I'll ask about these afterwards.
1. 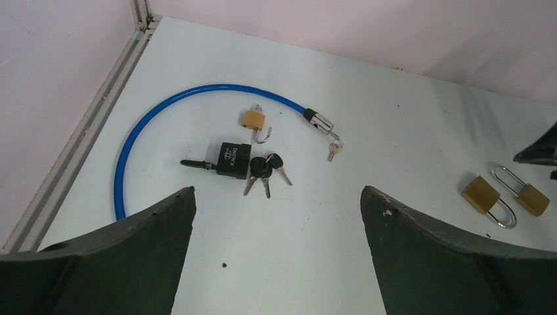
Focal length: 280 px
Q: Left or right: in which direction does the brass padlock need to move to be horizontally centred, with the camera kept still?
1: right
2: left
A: 2
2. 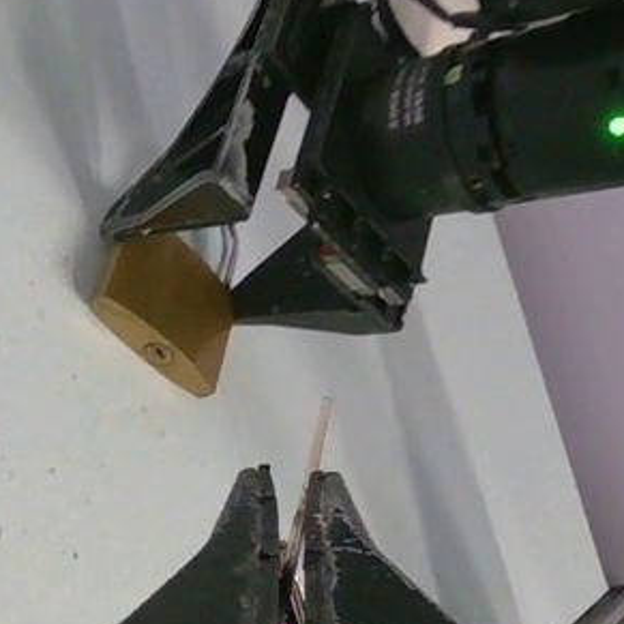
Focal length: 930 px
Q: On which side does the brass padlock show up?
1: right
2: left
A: 2
